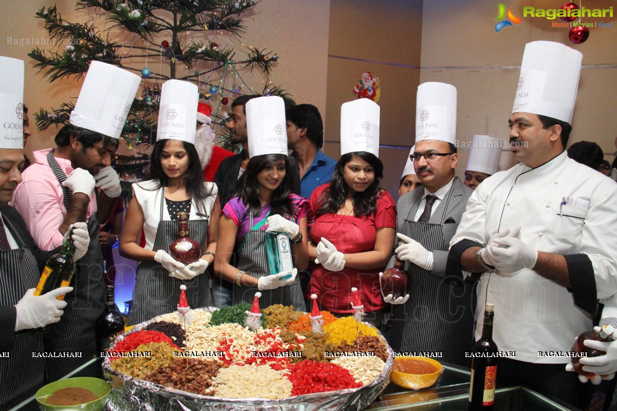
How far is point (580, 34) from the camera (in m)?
3.930
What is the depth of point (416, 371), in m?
1.632
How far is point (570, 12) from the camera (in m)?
3.982
